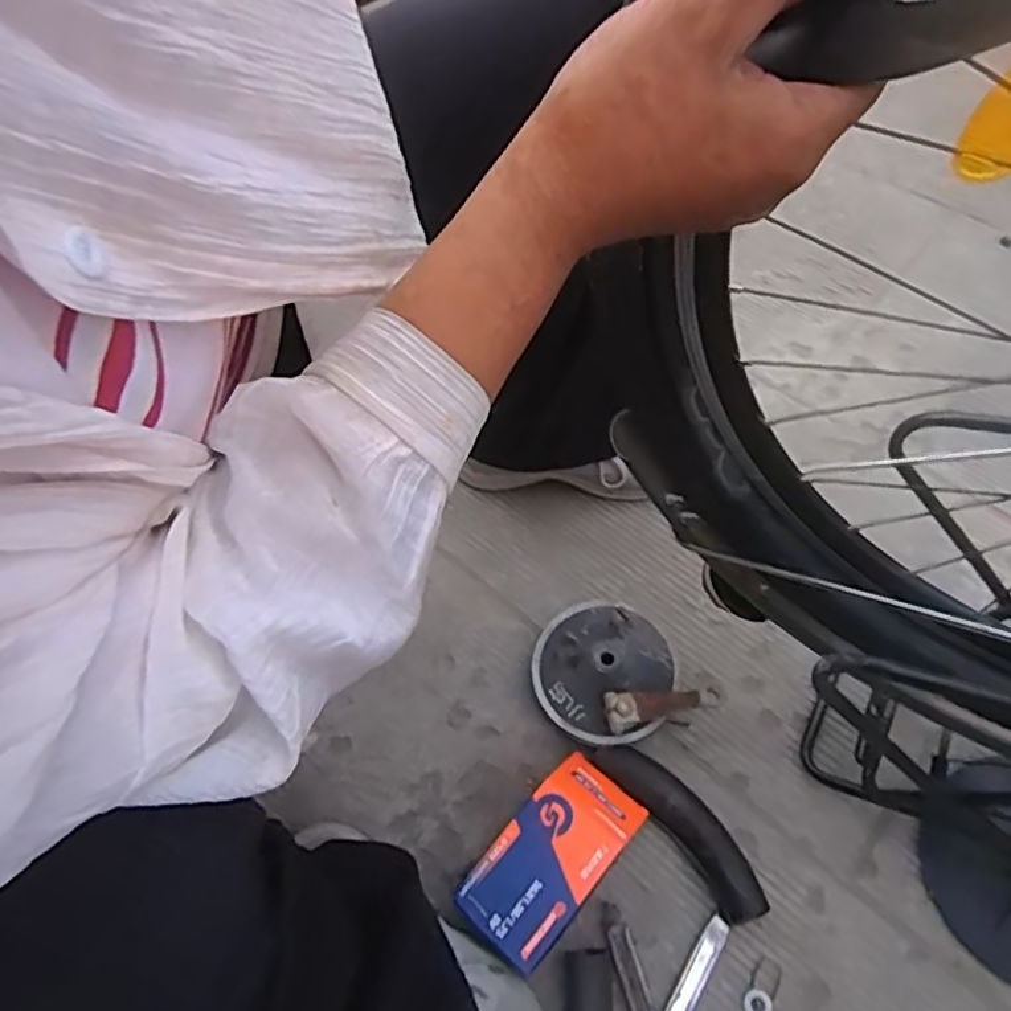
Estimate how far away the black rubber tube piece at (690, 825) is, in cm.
61.5
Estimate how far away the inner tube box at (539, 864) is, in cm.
59.6
